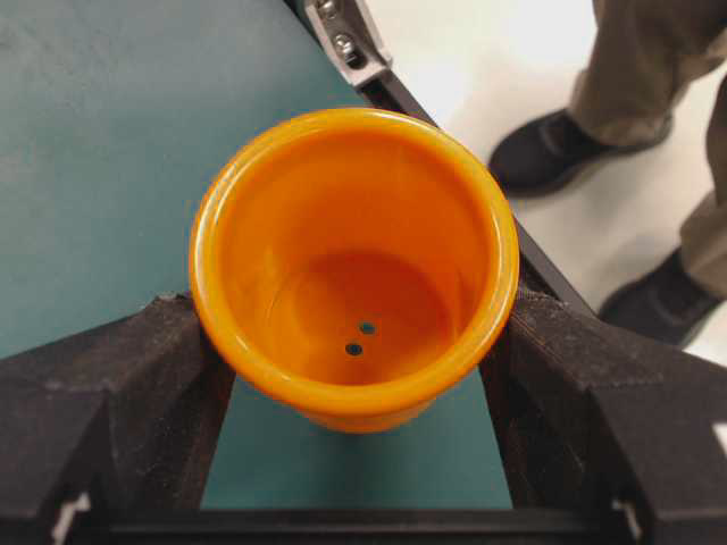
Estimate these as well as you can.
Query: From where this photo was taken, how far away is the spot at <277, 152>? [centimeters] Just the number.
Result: 13.3
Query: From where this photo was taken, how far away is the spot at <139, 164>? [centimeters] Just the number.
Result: 20.2
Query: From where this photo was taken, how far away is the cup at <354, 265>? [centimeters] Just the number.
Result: 16.3
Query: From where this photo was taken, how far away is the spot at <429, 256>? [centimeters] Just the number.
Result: 15.5
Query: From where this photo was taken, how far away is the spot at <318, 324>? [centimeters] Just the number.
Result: 16.4
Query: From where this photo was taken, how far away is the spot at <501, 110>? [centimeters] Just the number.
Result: 84.8
